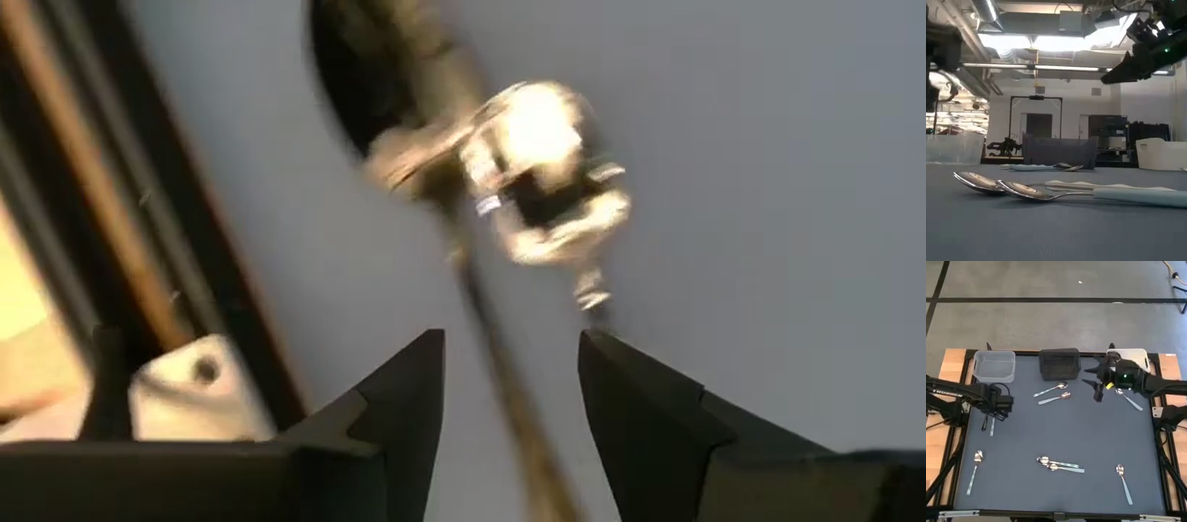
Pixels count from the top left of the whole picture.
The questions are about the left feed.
Tell me the distance from the viewpoint to the handle at 517,420. Tell me briefly.
Its depth is about 143 mm.
Compare the depth of point 418,477 and point 385,279; which is closer to the camera? Tell me briefly.
Pretty sure it's point 418,477.
How far back from the lens is point 0,338? Tell me briefly.
Depth: 163 mm.
From this vantage point, how far off is point 307,242? Tell me briefly.
That's 151 mm.
67 mm — is point 229,167 closer than that to the camera? True or false?
false
